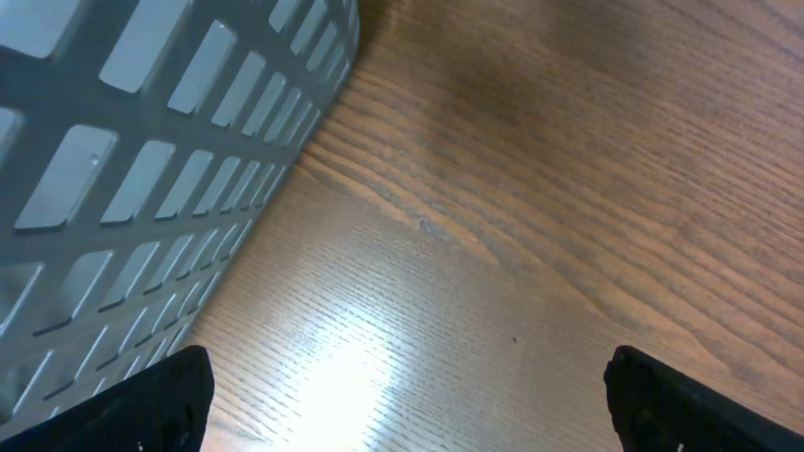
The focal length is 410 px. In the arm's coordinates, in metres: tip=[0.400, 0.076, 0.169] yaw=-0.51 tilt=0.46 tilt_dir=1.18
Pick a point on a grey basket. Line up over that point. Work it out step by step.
Grey basket: pixel (168, 93)
Spot straight below the gripper: (419, 276)
Error right in the image ≈ -0.061 m
Error up in the image ≈ 0.068 m
Image right, in the arm's axes = (cos(yaw), sin(yaw)) = (cos(-0.51), sin(-0.51)) = (0.873, -0.488)
Image up, in the arm's axes = (-sin(yaw), cos(yaw)) = (0.488, 0.873)
Move = error right * image right + error up * image up = -0.061 * (0.873, -0.488) + 0.068 * (0.488, 0.873) = (-0.020, 0.089) m
Target = tip + move = (0.400, 0.076) + (-0.020, 0.089) = (0.380, 0.165) m
Distance to move = sqrt((-0.020)^2 + 0.089^2) = 0.091 m
Lined up to begin with (within 0.02 m)? 0.091 >= 0.02, so no
